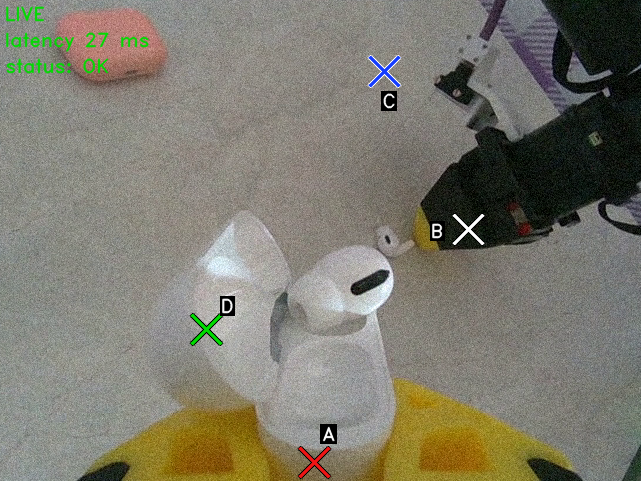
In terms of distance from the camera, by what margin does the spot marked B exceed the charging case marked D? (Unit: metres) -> 0.233 m
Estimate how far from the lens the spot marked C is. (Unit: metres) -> 0.432 m
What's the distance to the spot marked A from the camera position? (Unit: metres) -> 0.060 m
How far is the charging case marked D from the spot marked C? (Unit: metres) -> 0.417 m
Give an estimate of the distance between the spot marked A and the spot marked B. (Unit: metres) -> 0.253 m
